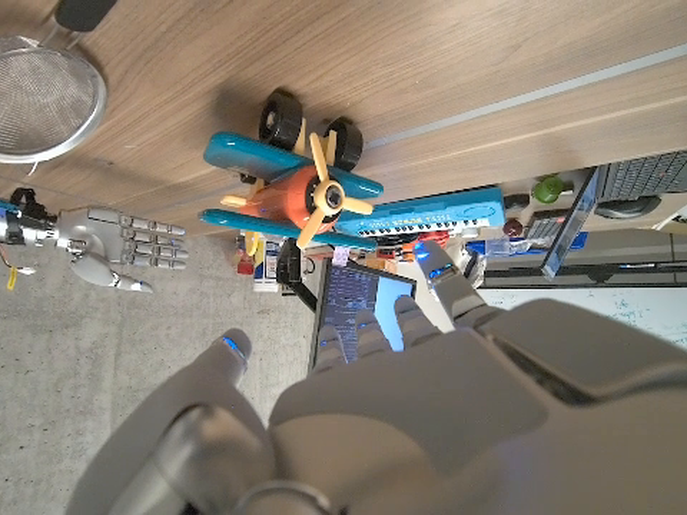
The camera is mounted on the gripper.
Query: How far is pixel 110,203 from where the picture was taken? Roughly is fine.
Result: The camera is 75 centimeters from pixel 110,203.
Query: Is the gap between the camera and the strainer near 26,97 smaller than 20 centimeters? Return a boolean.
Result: false
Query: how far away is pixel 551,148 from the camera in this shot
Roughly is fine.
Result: Its depth is about 53 centimeters.
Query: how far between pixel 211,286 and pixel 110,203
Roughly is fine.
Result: ~61 centimeters
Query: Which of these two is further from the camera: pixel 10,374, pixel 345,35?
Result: Pixel 10,374 is farther.
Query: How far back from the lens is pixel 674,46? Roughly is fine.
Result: Roughly 35 centimeters.
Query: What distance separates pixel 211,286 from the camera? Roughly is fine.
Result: Pixel 211,286 sits about 131 centimeters away.
